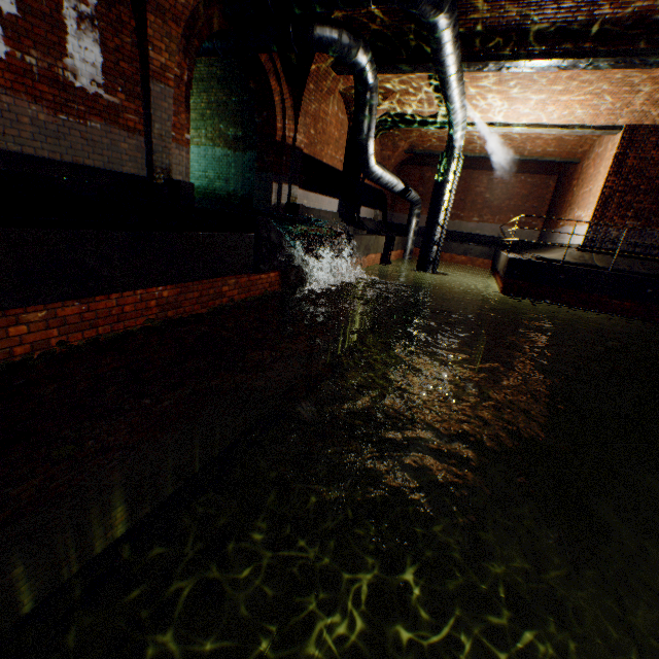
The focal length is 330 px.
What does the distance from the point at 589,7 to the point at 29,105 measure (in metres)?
9.39

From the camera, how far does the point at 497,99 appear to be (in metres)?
10.6

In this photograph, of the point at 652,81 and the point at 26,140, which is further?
the point at 652,81

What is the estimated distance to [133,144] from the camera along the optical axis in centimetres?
578

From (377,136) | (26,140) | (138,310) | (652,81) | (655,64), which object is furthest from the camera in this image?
(377,136)

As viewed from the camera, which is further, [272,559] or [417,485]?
[417,485]

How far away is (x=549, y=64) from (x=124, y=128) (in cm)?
894

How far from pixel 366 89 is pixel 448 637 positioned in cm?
1113

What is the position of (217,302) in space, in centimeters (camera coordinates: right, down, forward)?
(-184, -45, 543)

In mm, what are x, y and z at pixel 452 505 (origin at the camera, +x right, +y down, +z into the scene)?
(2814, 4015, 7535)

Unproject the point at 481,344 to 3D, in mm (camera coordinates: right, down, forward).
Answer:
(5920, 582, 12844)

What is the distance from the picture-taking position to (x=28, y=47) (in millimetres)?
4270

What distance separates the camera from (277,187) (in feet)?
33.1

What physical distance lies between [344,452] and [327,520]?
2018mm

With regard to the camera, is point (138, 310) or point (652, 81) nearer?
point (138, 310)

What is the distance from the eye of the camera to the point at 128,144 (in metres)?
5.70

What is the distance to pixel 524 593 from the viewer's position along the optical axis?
18.6ft

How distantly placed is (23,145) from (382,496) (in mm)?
8707

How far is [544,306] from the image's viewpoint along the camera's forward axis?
10.7 meters

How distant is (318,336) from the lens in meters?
9.92

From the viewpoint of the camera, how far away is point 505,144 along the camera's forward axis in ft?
49.8

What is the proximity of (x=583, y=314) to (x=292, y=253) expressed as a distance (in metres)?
9.36

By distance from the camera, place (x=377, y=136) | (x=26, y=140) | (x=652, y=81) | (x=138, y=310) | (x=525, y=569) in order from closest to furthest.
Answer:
(x=138, y=310), (x=26, y=140), (x=525, y=569), (x=652, y=81), (x=377, y=136)
